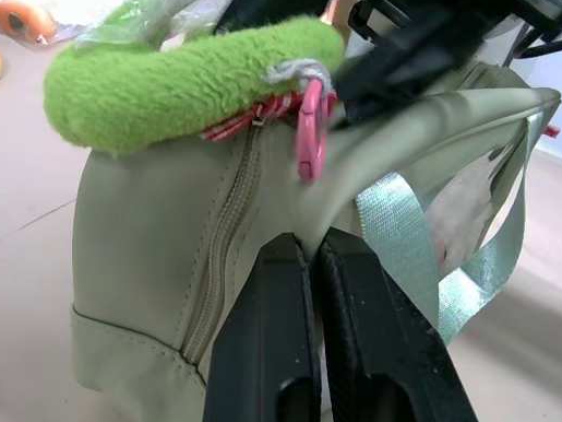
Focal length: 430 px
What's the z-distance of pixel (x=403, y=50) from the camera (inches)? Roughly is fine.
Somewhere near 5 in.
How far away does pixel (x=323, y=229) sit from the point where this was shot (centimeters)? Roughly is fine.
Close to 9 cm.
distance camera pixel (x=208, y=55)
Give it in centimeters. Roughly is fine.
Maybe 9 cm.
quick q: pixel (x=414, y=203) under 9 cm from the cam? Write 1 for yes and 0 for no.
0
